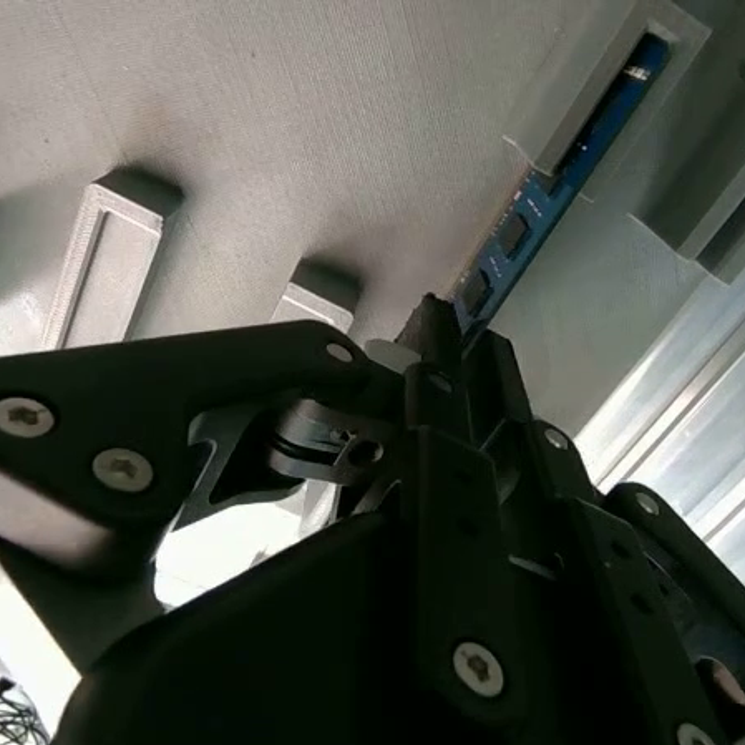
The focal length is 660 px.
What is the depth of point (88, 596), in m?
0.070
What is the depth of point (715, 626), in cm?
10.4
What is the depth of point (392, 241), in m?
0.159
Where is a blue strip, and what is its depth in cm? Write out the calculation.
Location: (543, 198)
Opposite edges: (460, 319), (653, 37)
Size in the image = sqrt((653 - 460)^2 + (319 - 37)^2) = 342 px
Real size ≈ 6.8 cm
Depth = focal length * real size / size in the image = 660 * 6.8 / 342 = 13.1 cm
